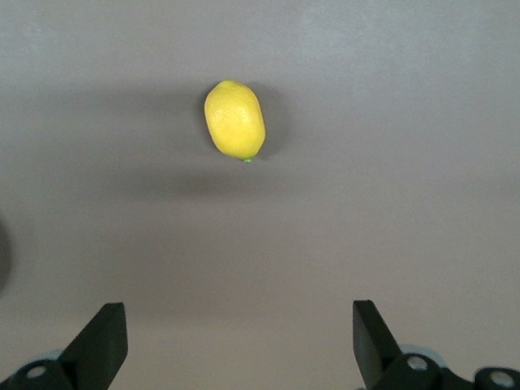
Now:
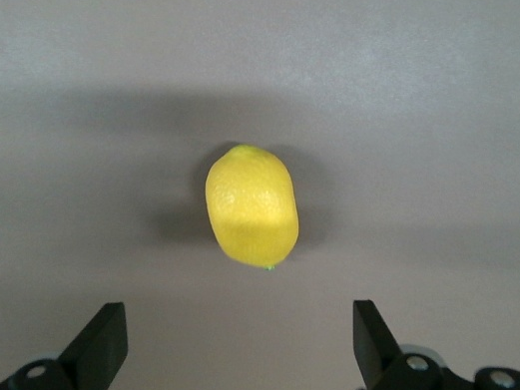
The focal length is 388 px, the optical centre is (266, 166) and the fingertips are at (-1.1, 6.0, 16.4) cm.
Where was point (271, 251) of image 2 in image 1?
[247, 144]
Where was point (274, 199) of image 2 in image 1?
[246, 110]
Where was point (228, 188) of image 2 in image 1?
[217, 105]
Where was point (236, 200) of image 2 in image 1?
[223, 112]
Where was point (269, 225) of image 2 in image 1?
[244, 127]
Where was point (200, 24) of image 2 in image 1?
[194, 4]
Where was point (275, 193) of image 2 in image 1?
[247, 106]
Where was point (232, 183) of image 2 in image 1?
[220, 101]
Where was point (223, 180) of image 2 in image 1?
[214, 100]
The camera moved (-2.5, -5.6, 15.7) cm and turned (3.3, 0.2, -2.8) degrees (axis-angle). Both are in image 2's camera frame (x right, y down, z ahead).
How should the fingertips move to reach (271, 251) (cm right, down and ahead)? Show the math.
In image 1: (247, 144)
Lens distortion: small
Corrected for the turn = (247, 144) rotated by (-3.3, -0.2, 2.8) degrees = (246, 165)
Shift in y = 165 - 251 = -86 px
Pixels from centre = 165 - 166 = -1 px
Depth = (focal length × move down - pixels from centre × move ahead) / shift = (388 × (-5.6) - (-1) × 15.7) / (-86) = (-2172.8 - (-15.7)) / (-86) = -2157.1 / (-86) = 25.1 cm
Right of the camera = (x - centre x) × depth / focal length = (271 - 266) × 25.1 / 388 = 0.3 cm
Down from the camera = (y - centre y) × depth / focal length = (251 - 166) × 25.1 / 388 = 5.5 cm
From the fingertips = (right, down, depth) - fingertips = (0.3, 5.5, 25.1) - (-1.1, 6.0, 16.4) = (1.4, -0.5, 8.7) cm
Between the fingers? no
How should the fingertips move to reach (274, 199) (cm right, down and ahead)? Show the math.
In image 1: (246, 110)
Lens distortion: small
Corrected for the turn = (246, 110) rotated by (-3.3, -0.2, 2.8) degrees = (247, 132)
Shift in y = 132 - 199 = -67 px
Pixels from centre = 132 - 166 = -34 px
Depth = (focal length × move down - pixels from centre × move ahead) / shift = (388 × (-5.6) - (-34) × 15.7) / (-67) = (-2172.8 - (-533.8)) / (-67) = -1639 / (-67) = 24.5 cm
Right of the camera = (x - centre x) × depth / focal length = (274 - 266) × 24.5 / 388 = 0.5 cm
Down from the camera = (y - centre y) × depth / focal length = (199 - 166) × 24.5 / 388 = 2.1 cm
From the fingertips = (right, down, depth) - fingertips = (0.5, 2.1, 24.5) - (-1.1, 6.0, 16.4) = (1.6, -3.9, 8.1) cm
Between the fingers? no
